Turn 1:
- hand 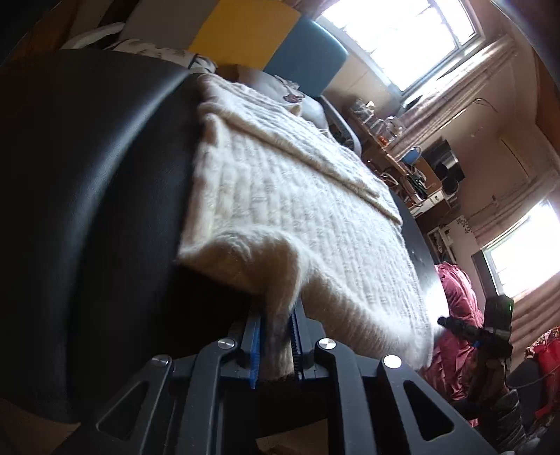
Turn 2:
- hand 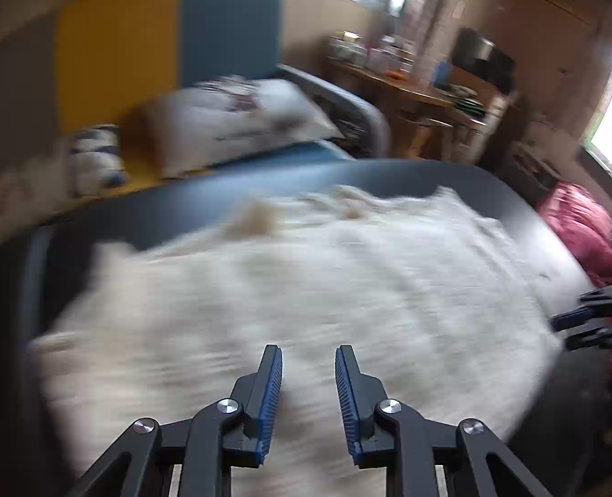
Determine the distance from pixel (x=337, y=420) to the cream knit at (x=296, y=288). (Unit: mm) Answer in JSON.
{"estimate_mm": 89}
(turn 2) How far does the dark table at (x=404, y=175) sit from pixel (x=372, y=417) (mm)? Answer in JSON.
{"estimate_mm": 402}
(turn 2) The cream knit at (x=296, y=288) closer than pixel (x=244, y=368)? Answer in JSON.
{"estimate": false}
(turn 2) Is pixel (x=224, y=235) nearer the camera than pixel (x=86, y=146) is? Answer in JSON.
{"estimate": true}
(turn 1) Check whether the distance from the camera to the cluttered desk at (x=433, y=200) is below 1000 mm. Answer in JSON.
{"estimate": false}
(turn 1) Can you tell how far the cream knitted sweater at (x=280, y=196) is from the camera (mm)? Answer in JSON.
{"estimate_mm": 209}
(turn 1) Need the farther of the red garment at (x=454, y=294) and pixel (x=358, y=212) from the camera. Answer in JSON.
{"estimate": "red garment at (x=454, y=294)"}
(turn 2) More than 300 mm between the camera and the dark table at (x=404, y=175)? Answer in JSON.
{"estimate": true}
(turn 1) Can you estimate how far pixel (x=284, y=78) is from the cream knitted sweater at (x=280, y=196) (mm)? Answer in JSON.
{"estimate_mm": 1012}
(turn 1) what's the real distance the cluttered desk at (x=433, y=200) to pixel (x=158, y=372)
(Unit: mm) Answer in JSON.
{"estimate_mm": 2578}
